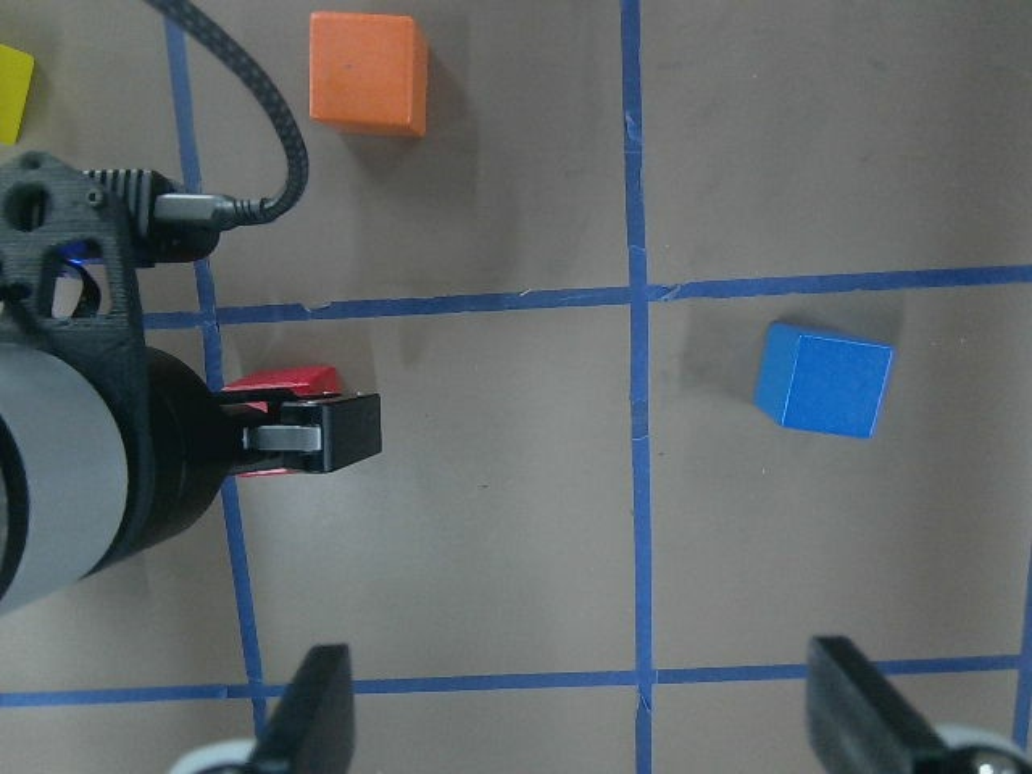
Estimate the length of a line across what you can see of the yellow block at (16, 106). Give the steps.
Real size ≈ 4.6 cm
Opposite edges: (16, 50), (16, 139)
Size in the image = 139 − 50 = 89 px
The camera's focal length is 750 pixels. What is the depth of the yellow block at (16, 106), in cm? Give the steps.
Distance from the camera = focal length × real size / size in the image = 750 × 4.6 / 89 = 38.8 cm
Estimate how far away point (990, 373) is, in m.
0.427
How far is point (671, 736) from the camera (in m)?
0.477
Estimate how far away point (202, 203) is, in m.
0.257
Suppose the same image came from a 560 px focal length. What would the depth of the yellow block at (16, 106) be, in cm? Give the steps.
Distance from the camera = focal length × real size / size in the image = 560 × 4.6 / 89 = 28.9 cm
